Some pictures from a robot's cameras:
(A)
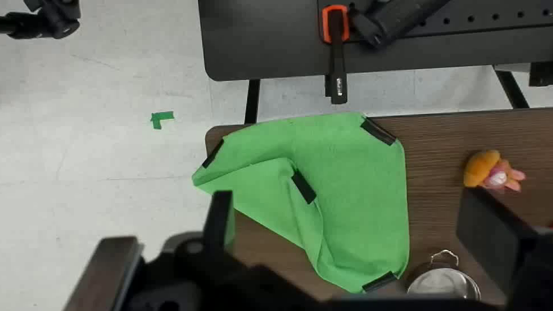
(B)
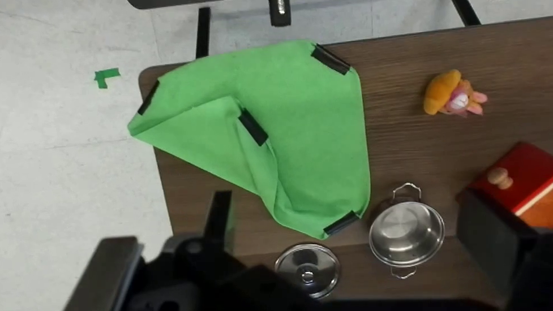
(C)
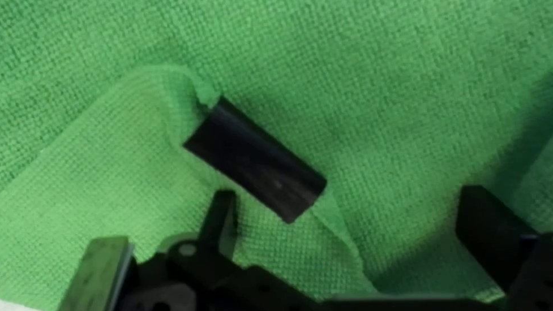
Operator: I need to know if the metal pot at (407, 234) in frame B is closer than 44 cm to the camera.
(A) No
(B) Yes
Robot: (A) No
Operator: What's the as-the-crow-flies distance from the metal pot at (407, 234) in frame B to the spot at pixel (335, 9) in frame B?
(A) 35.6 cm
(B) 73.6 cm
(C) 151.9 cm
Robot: (B) 73.6 cm
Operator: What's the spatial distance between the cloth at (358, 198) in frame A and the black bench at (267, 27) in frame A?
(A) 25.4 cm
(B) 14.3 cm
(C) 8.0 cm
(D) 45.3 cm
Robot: (A) 25.4 cm
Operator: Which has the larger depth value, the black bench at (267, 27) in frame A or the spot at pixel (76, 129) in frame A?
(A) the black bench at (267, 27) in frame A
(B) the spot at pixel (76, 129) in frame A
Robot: (B) the spot at pixel (76, 129) in frame A
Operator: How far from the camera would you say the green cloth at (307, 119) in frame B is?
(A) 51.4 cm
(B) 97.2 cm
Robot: (A) 51.4 cm
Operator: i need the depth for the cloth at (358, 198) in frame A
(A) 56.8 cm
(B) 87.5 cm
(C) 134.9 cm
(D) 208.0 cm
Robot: (A) 56.8 cm
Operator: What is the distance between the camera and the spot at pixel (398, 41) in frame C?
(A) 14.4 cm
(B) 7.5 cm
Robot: (A) 14.4 cm
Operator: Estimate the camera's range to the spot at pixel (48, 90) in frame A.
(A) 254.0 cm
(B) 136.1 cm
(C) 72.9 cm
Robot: (B) 136.1 cm
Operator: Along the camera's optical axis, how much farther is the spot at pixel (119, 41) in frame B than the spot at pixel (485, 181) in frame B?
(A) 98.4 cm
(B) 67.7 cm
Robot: (B) 67.7 cm
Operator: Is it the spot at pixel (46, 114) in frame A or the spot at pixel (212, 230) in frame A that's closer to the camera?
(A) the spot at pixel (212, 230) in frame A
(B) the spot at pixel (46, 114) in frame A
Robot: (A) the spot at pixel (212, 230) in frame A
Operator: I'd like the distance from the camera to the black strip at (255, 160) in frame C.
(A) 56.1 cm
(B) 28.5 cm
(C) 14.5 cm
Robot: (C) 14.5 cm
